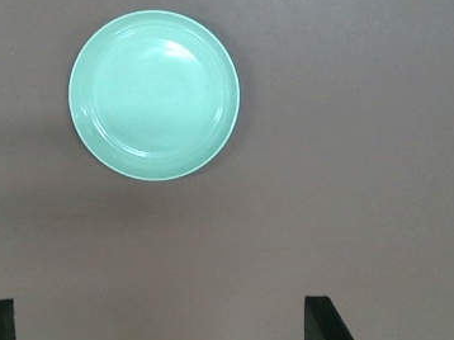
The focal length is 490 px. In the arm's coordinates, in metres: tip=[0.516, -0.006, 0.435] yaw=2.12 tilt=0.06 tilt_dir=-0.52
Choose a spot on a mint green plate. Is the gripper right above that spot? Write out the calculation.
Mint green plate: at (152, 93)
Going straight down, the gripper lands at: (196, 125)
Error right in the picture ≈ -0.053 m
Error up in the picture ≈ 0.040 m
Picture right, in the arm's axes = (cos(yaw), sin(yaw)) = (cos(2.12), sin(2.12)) = (-0.522, 0.853)
Picture up, in the arm's axes = (-sin(yaw), cos(yaw)) = (-0.853, -0.522)
Move = error right × picture right + error up × picture up = -0.053 × (-0.522, 0.853) + 0.040 × (-0.853, -0.522) = (-0.006, -0.066) m
New position = tip + move = (0.516, -0.006) + (-0.006, -0.066) = (0.510, -0.072) m
Distance to move = √((-0.006)² + (-0.066)²) = 0.066 m
Lined up (within 0.02 m)? 0.066 ≥ 0.02, so no
